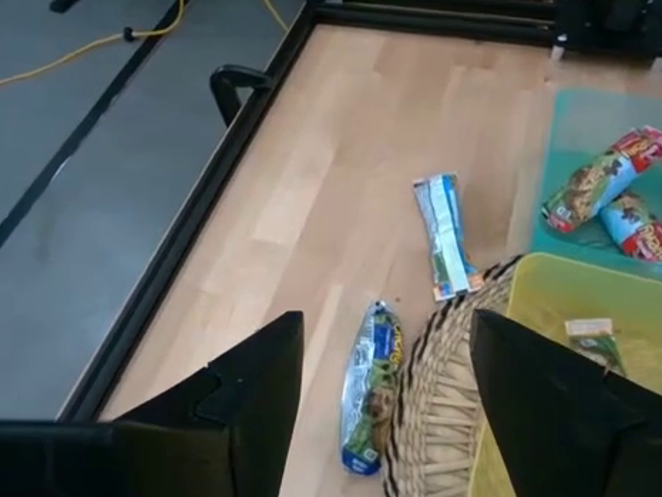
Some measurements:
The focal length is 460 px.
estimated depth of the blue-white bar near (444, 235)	40.3 cm
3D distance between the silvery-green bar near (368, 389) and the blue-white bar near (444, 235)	14.9 cm
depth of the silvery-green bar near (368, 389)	34.4 cm
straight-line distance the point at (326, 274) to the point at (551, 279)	18.7 cm
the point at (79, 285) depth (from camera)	149.7 cm
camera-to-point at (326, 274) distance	42.4 cm
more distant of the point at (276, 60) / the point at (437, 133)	the point at (276, 60)
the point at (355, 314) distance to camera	39.9 cm
